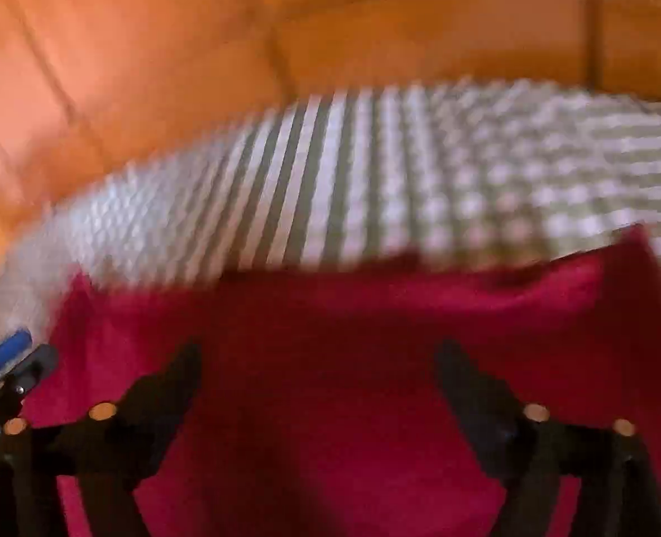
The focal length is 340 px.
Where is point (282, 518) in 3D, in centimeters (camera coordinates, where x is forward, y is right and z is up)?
(13.3, -2.1, -12.0)

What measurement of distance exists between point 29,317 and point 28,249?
0.819ft

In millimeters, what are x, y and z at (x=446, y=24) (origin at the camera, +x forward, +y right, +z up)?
(291, 129, 262)

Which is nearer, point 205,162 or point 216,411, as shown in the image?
point 216,411

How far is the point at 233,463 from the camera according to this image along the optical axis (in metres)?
0.157

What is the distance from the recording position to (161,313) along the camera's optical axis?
0.217m

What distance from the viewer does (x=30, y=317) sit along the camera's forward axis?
339 mm

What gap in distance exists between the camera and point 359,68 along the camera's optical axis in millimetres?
353

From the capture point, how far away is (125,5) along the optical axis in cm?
28.8

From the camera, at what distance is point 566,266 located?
0.495ft

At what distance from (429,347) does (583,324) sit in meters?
0.082

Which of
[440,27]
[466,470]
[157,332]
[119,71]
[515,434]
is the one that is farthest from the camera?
[119,71]

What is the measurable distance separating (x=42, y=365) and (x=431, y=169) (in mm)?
316

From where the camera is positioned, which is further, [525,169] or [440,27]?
[440,27]

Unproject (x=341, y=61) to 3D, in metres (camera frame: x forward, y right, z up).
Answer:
(0.349, 0.015, 0.239)

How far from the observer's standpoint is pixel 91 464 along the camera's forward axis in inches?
2.17

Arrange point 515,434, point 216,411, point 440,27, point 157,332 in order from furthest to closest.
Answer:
point 440,27 → point 157,332 → point 216,411 → point 515,434

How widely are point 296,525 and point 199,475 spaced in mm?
63

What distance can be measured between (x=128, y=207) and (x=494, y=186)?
425mm

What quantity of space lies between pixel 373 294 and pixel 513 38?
340 millimetres

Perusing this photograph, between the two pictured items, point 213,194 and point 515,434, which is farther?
point 213,194

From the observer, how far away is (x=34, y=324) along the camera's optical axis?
32.4 cm

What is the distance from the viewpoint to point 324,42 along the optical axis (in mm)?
333
